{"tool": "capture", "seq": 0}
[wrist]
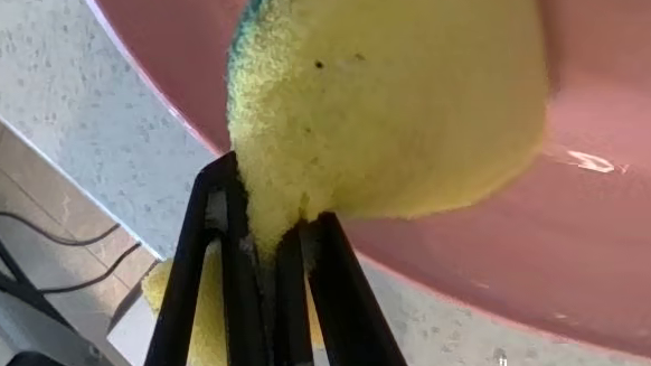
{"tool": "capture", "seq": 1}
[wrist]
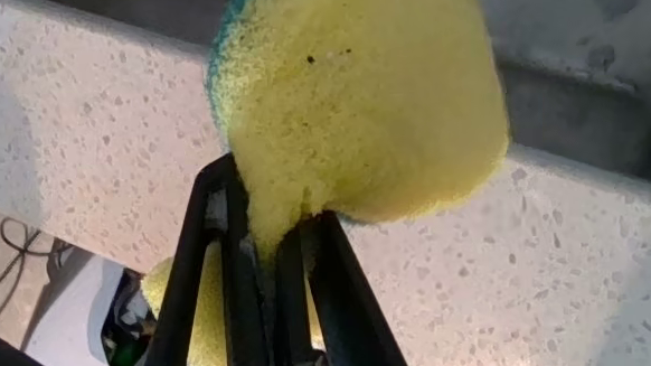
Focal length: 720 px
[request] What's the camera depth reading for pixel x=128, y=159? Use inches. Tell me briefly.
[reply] That's 12.0 inches.
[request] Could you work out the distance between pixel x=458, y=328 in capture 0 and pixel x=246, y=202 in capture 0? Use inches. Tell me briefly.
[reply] Straight line: 6.3 inches.
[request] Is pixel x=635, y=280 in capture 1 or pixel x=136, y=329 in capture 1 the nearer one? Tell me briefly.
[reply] Pixel x=635, y=280 in capture 1, by the look of it.
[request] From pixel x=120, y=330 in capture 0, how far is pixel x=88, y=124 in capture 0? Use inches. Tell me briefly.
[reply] 34.6 inches or so.
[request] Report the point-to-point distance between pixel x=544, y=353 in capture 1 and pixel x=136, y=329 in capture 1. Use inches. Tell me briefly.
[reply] Looks like 34.8 inches.
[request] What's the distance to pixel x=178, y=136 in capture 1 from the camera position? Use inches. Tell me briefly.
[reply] Close to 11.7 inches.
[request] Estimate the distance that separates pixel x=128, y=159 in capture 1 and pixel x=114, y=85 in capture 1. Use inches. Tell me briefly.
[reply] I'd say 1.3 inches.
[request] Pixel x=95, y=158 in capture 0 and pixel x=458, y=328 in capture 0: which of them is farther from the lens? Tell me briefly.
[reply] Pixel x=95, y=158 in capture 0 is the more distant one.
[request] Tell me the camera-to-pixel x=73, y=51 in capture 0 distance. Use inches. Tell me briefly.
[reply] Approximately 12.0 inches.
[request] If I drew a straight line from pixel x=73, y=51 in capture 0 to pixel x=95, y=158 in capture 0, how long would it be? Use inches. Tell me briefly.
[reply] The distance is about 1.9 inches.
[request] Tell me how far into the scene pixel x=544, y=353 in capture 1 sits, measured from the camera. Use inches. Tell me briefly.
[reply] It's 11.0 inches away.
